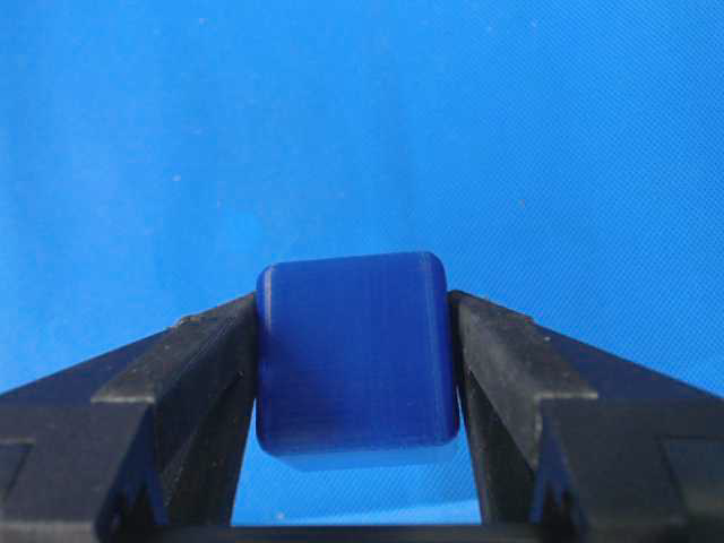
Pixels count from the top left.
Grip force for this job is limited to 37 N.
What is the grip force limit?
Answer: The grip force limit is 37 N.
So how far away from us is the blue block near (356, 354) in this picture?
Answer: ~126 millimetres
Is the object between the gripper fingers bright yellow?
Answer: No, the object between the fingers is dark blue.
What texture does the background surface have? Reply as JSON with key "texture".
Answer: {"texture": "fine woven or dimpled grid"}
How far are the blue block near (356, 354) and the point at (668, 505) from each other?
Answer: ~59 millimetres
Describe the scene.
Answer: Two dark gripper fingers reach in from the lower left and lower right, with a dark blue block with rounded corners between them. Behind it is a brighter blue, finely textured surface with a few small pale specks.
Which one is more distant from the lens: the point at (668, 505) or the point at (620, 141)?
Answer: The point at (620, 141)
